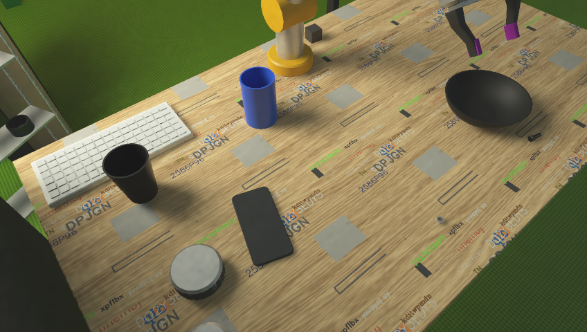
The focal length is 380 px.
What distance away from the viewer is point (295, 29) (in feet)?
2.889

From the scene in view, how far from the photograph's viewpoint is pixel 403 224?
69.2 cm

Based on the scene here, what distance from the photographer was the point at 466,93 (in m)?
0.893

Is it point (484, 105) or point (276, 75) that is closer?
point (484, 105)

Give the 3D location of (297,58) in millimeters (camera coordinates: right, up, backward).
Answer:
(9, 265, -944)

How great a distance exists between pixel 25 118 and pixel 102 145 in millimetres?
1226

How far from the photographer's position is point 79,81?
2.441m

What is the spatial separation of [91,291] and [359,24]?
0.932m

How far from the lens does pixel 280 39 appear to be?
0.905 metres

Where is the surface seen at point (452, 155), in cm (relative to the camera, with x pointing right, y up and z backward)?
(32.8, 2.2, -79.1)

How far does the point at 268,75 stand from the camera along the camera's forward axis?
31.82 inches

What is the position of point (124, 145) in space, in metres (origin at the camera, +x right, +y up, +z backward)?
(-0.305, 0.037, -0.691)

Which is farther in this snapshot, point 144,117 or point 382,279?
point 144,117

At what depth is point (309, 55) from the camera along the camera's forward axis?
953mm

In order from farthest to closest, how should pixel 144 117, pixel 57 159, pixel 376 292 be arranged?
1. pixel 144 117
2. pixel 57 159
3. pixel 376 292

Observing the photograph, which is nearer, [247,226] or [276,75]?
[247,226]

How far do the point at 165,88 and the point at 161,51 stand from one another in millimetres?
402

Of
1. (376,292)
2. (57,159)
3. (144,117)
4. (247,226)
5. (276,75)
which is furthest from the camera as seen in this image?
(276,75)

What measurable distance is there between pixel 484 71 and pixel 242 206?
2.071ft

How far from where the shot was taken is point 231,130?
84.5 cm

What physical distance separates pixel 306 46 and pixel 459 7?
1.782 feet

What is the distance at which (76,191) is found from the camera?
2.406 ft

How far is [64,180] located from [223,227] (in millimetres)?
332
